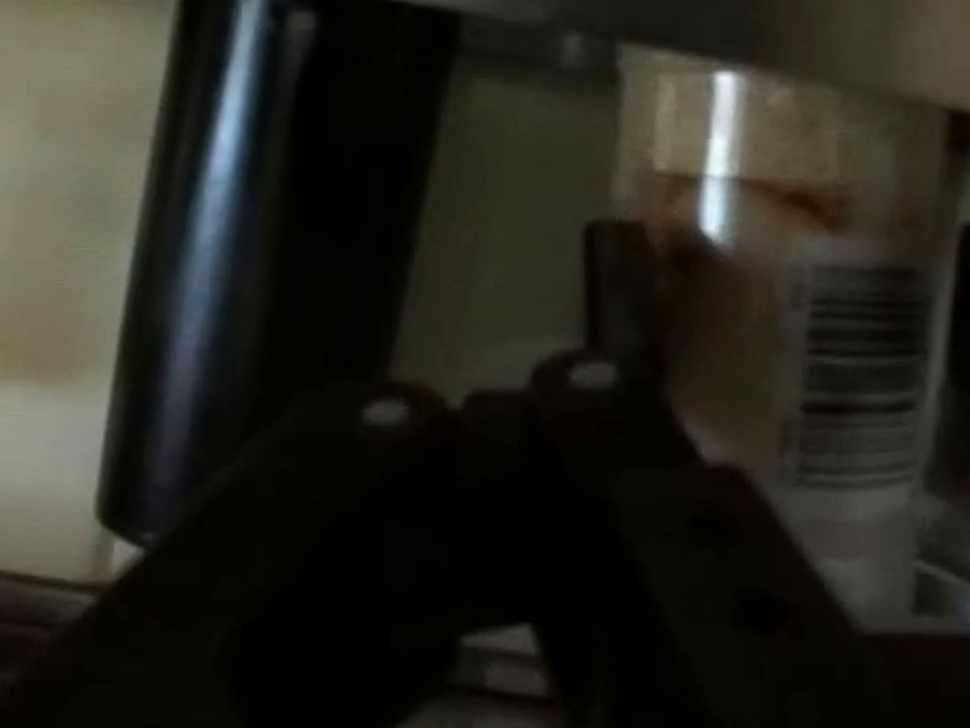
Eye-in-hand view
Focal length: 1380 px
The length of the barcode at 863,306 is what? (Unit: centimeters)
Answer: 2.7 cm
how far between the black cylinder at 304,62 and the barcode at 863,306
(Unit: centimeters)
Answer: 7.9 cm
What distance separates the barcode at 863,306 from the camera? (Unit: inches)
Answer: 6.6 in
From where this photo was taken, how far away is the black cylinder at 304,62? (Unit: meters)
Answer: 0.183 m
